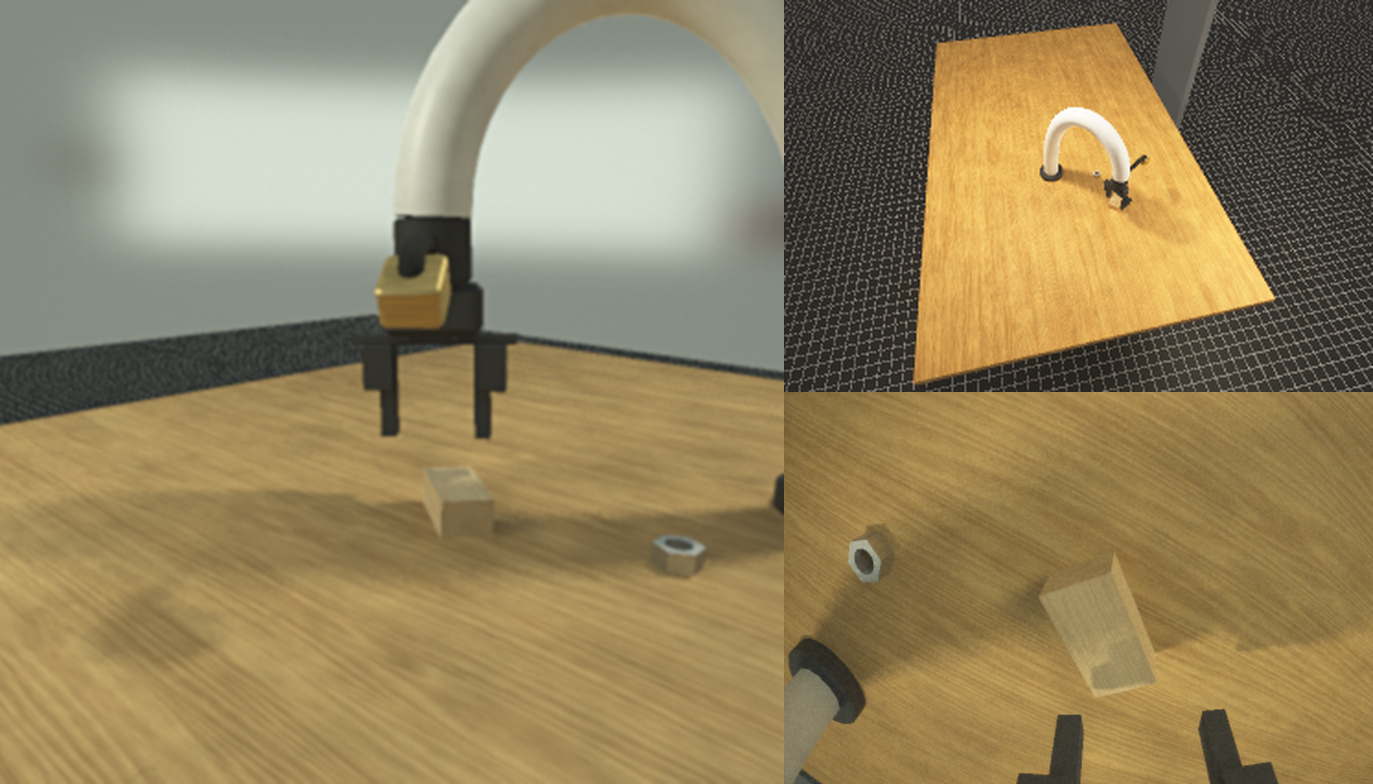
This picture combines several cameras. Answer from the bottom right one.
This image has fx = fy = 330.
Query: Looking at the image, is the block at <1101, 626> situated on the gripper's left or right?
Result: left
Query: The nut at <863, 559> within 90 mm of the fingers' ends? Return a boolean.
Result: false
